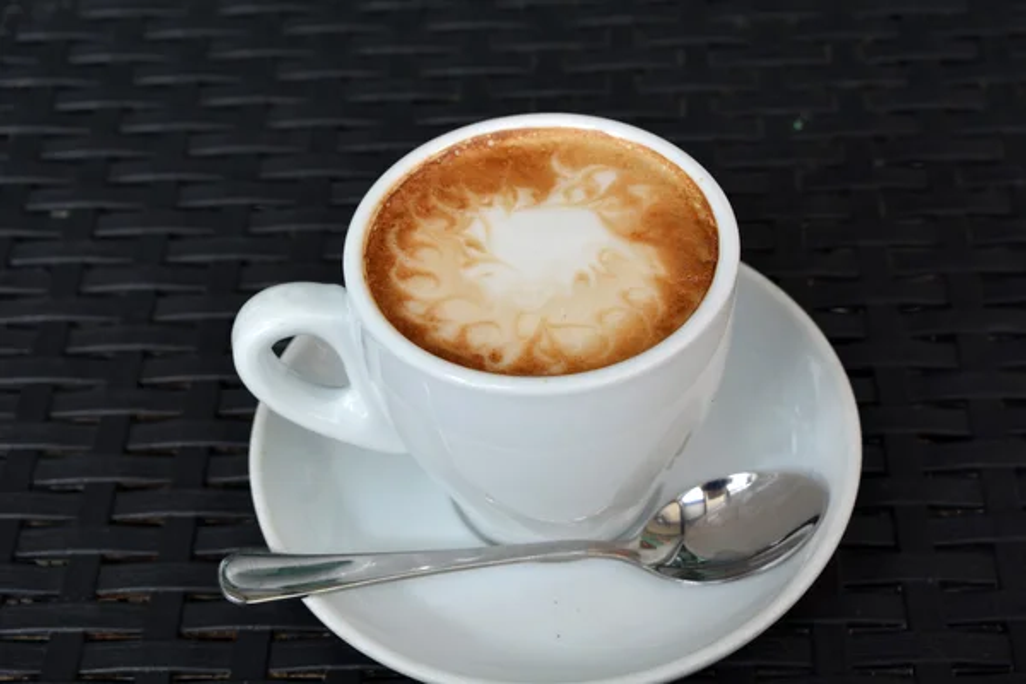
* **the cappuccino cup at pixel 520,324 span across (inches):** 3.5
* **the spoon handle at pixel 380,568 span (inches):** 3.4
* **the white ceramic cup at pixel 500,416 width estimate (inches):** 3.4
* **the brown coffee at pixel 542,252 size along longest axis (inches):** 2.9
